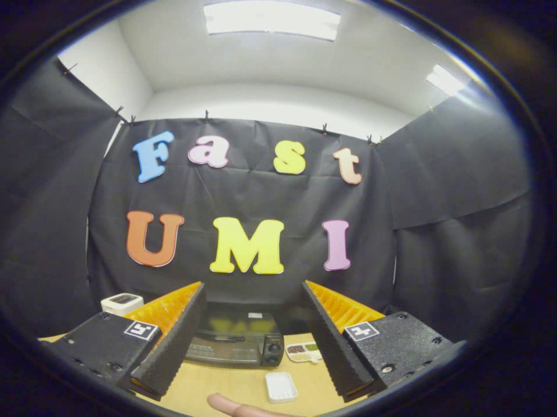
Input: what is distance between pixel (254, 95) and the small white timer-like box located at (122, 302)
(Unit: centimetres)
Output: 228.9
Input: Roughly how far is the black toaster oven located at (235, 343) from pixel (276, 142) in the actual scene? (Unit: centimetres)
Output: 114.2
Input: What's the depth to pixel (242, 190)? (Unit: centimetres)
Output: 93.6
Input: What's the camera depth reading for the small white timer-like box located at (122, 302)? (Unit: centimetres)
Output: 46.1
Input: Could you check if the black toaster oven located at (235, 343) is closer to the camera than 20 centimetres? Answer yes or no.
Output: no
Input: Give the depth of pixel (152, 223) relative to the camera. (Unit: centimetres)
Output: 76.6
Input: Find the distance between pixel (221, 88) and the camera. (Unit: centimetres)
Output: 169.5
